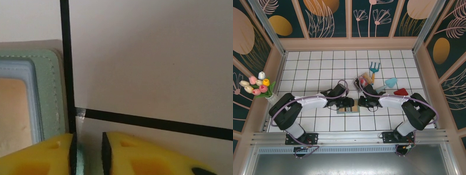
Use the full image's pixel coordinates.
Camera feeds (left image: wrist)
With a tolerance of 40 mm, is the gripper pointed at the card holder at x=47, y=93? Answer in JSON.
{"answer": true}
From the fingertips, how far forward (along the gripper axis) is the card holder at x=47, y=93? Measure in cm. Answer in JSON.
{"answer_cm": 1.3}
